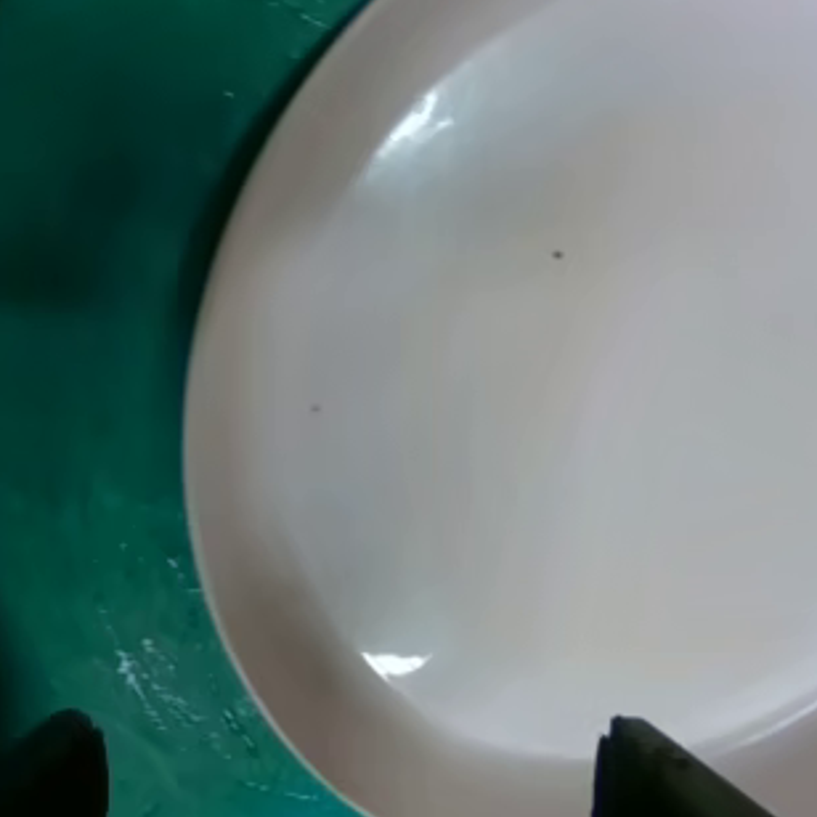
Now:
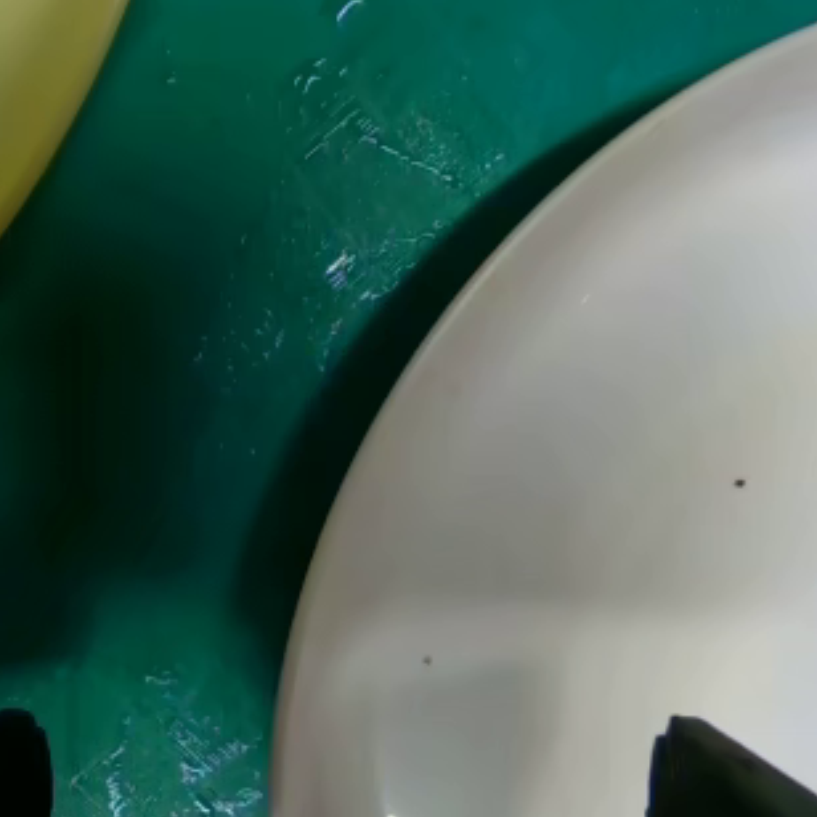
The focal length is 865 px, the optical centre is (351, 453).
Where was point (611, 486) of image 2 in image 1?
[452, 263]
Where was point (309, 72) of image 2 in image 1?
out of view
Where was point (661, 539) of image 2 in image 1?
[497, 305]
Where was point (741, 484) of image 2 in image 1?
[559, 255]
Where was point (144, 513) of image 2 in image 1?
[83, 303]
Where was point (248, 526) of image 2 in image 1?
[165, 310]
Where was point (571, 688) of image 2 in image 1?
[433, 427]
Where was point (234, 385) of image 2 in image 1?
[143, 197]
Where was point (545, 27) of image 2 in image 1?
out of view
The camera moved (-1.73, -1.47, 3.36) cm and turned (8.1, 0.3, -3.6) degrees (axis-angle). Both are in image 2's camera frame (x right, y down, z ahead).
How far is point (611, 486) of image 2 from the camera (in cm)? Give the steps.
Same point in image 1: (452, 263)
Lens distortion: small
With the camera's turn undone = (452, 263) rotated by (-8.1, -0.3, 3.6) degrees = (453, 395)
Shift in x = 453 - 611 = -158 px
Pixels from centre = 453 - 351 = 102 px
Depth = (focal length * move right - pixels from centre * move ahead) / shift = (865 * (-1.73) - 102 * 3.36) / (-158) = (-1496.45 - 342.72) / (-158) = -1839.17 / (-158) = 11.6 cm
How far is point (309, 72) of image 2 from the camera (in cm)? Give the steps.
Same point in image 1: out of view, so can't triangulate
Depth by eye: about 10.3 cm
